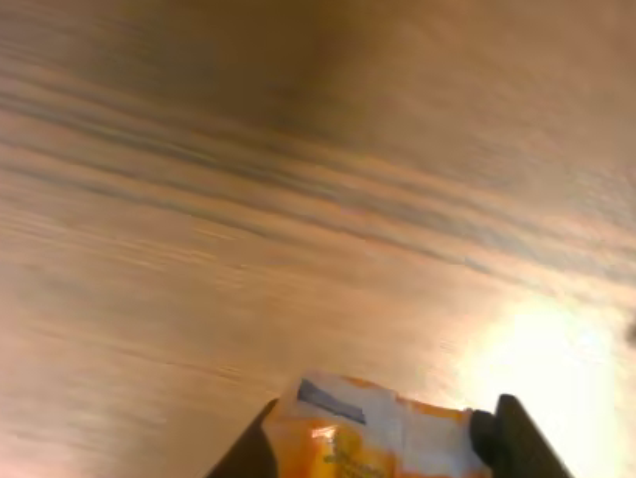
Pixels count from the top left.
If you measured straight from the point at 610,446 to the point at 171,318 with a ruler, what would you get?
Somewhere around 182 millimetres.
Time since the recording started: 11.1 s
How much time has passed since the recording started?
11.1 s have passed since the recording started.
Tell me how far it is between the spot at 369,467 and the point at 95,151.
I'd say 137 millimetres.
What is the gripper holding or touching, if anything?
There is a shiny orange and whitish object, which looks like a wrapper or packet, between the dark gripper fingers.
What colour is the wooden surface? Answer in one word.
Brown
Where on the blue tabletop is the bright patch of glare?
The surface is brown, not blue; the glare is at the lower right.
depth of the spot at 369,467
Its depth is about 76 millimetres.
